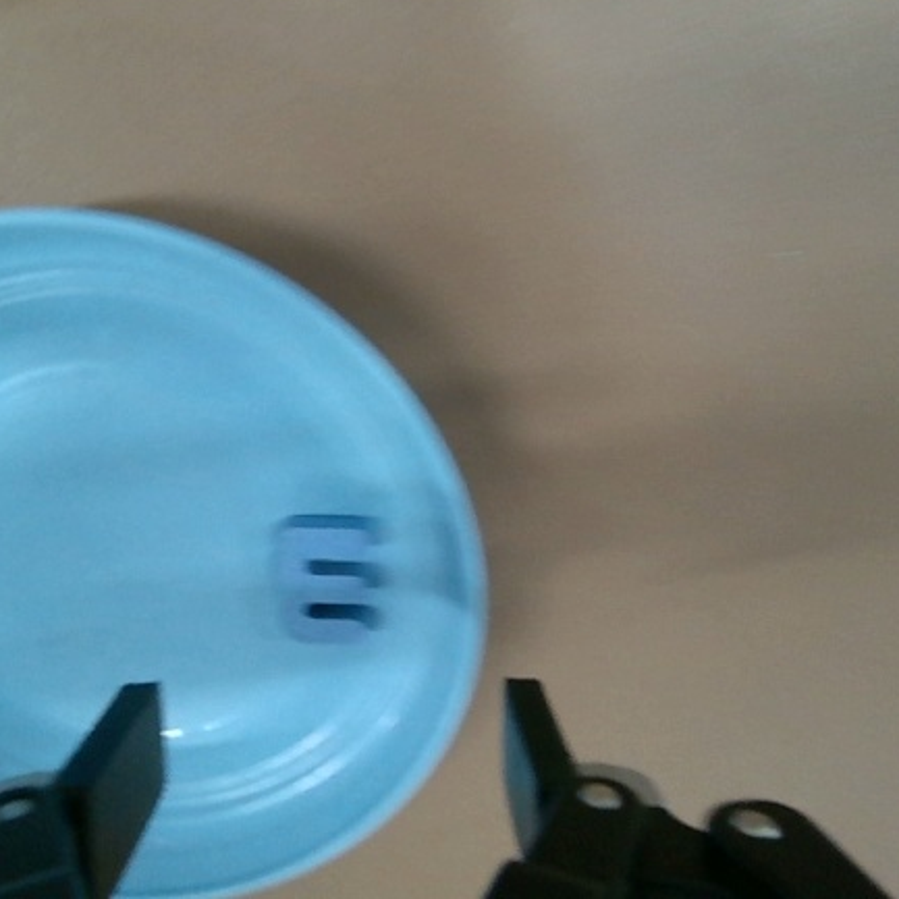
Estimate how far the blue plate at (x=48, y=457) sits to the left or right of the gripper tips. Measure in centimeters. 7.7 centimeters to the left.
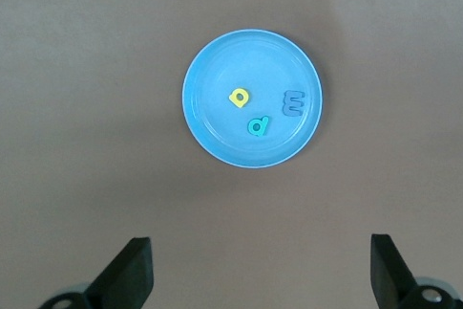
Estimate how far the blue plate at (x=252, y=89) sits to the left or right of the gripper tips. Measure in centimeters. 4.0 centimeters to the left.
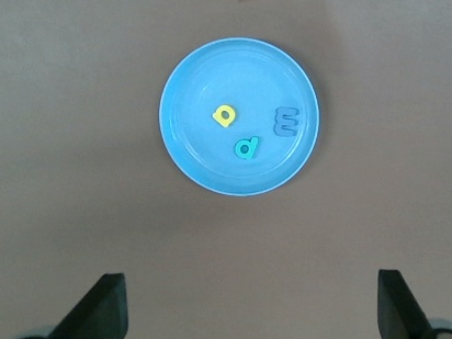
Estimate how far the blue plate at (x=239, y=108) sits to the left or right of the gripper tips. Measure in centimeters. 4.3 centimeters to the left.
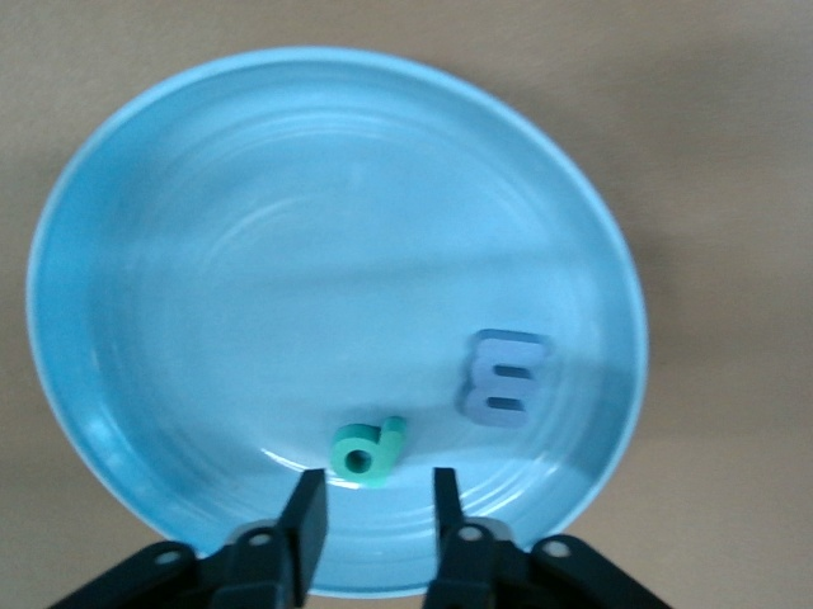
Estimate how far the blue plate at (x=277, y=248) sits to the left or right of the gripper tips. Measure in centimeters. 3.3 centimeters to the left.
